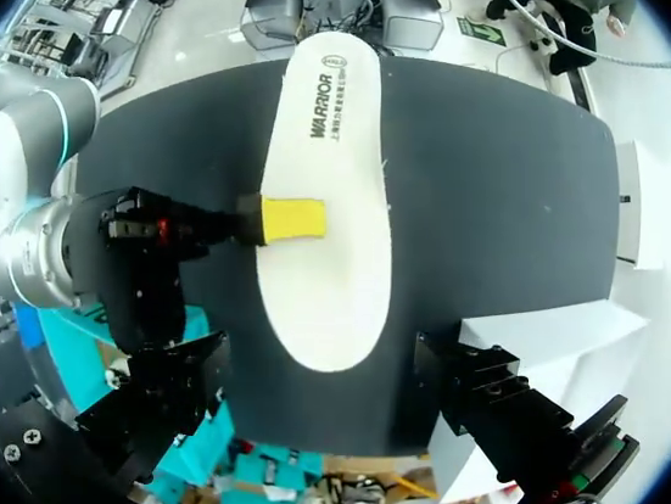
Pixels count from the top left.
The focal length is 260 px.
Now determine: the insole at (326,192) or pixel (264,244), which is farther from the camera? The more distant is the insole at (326,192).
